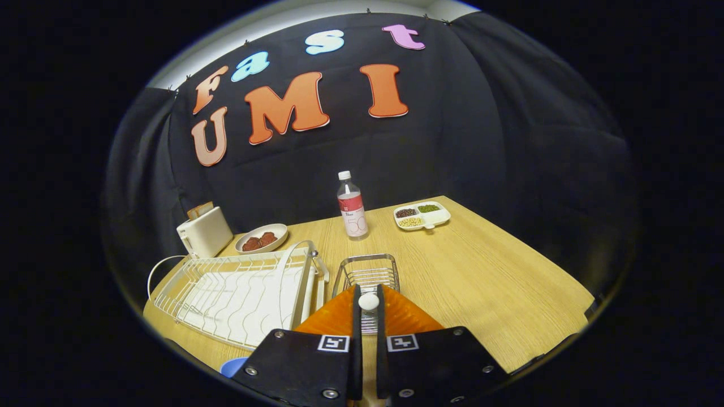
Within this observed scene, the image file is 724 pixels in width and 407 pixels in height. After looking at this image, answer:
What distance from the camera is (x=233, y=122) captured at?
53.9 centimetres

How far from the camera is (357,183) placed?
674mm

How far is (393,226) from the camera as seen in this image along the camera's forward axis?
0.488m

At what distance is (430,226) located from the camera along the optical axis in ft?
1.338

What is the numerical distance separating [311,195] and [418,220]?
1.372 feet

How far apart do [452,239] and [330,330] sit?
35.4 cm

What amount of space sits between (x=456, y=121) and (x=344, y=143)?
1.467 feet

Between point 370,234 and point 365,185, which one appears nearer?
point 370,234

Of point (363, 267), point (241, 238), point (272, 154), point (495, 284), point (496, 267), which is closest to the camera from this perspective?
point (495, 284)

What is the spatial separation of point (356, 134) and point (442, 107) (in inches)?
14.20

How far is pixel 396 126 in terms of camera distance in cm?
59.9

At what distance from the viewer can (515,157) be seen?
62.0 centimetres

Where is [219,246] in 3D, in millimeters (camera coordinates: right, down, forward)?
(-510, 141, 473)

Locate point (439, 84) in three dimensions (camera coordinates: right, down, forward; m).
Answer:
(0.283, -0.575, 0.524)

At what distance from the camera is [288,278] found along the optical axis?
1.029 feet

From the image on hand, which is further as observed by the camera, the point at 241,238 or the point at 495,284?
the point at 241,238

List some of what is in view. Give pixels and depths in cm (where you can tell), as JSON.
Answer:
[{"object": "orange plate", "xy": [334, 319], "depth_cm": 8.9}, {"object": "white spoon", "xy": [368, 301], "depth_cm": 10.9}, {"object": "wire basket", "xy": [367, 271]}, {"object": "white wire dish rack", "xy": [237, 294]}]

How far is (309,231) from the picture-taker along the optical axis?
1.805 ft
